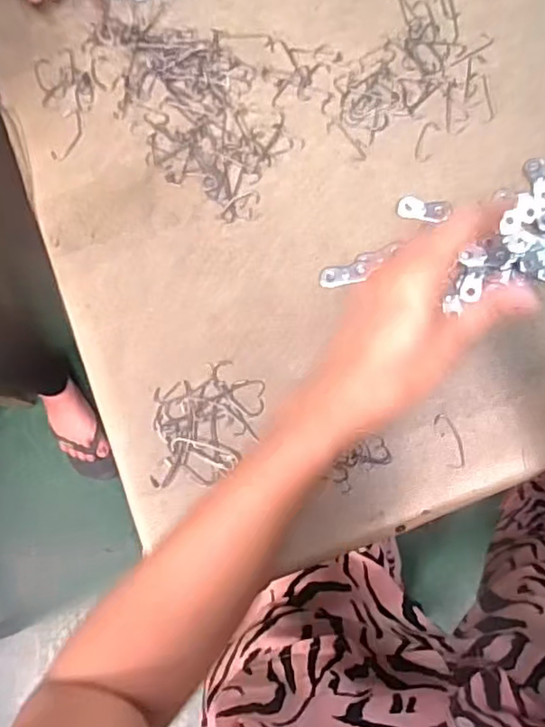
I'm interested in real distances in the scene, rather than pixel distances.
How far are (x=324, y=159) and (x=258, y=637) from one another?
0.383 m

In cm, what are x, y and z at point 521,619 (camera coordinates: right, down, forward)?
(25.6, 26.4, 58.0)

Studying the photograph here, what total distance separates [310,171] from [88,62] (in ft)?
0.662

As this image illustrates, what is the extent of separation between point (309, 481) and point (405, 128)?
30.3 cm

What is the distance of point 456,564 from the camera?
113.0 centimetres

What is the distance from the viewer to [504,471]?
0.405 m

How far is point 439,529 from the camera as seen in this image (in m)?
1.141

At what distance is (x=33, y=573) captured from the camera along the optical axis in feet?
4.248

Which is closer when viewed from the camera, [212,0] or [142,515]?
[142,515]

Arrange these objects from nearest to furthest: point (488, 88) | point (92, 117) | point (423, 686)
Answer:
1. point (423, 686)
2. point (488, 88)
3. point (92, 117)

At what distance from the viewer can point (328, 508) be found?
0.423 meters

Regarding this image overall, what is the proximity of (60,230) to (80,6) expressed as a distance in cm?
17.9

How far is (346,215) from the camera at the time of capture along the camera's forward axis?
1.545 feet

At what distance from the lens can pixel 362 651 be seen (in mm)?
471

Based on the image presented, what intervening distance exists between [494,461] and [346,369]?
17.0cm

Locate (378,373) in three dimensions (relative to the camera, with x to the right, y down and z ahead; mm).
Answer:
(52, 6, 295)

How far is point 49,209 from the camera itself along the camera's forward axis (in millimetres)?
519

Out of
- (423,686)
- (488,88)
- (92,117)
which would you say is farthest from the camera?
(92,117)

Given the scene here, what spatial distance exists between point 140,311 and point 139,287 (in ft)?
0.059

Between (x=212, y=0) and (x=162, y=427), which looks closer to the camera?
(x=162, y=427)

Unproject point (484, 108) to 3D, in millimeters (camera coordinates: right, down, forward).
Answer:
(161, -187, 468)

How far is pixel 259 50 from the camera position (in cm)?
51.4
